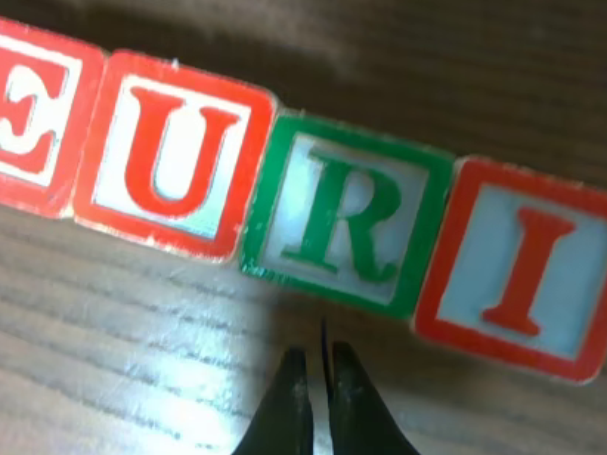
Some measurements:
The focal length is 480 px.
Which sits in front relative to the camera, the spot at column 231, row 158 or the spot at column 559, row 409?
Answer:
The spot at column 231, row 158
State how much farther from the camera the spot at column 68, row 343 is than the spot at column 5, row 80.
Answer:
3.4 cm
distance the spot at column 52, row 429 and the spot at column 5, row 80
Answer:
8.3 cm
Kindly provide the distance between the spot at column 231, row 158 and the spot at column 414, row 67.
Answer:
4.9 cm
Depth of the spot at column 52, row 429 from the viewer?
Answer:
11.8 cm
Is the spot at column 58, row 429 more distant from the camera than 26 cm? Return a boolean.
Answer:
False
